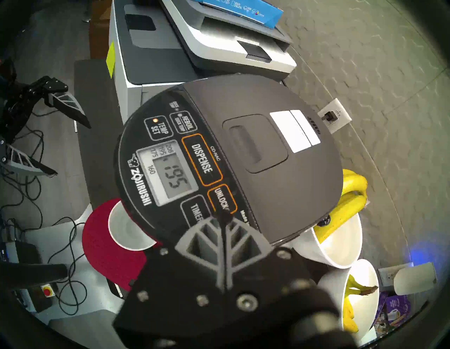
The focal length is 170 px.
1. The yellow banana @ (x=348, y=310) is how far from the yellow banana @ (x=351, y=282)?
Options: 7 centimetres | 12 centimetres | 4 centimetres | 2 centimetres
12 centimetres
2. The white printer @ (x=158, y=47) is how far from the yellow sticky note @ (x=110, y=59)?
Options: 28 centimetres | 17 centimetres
17 centimetres
